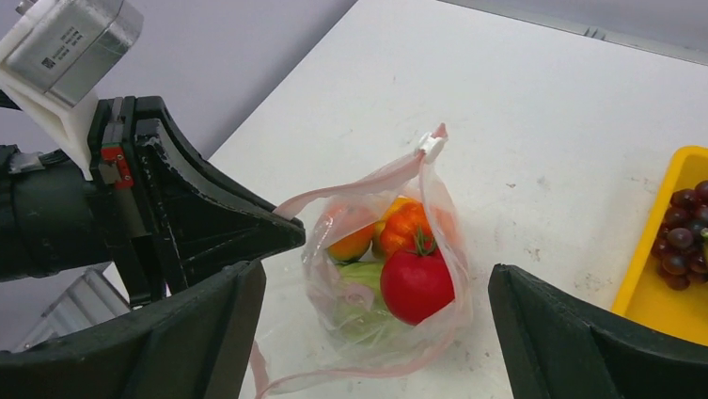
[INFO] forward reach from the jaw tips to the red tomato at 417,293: 0.09 metres
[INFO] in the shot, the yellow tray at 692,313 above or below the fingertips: below
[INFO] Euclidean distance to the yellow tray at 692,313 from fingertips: 0.40 metres
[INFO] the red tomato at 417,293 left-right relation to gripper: right
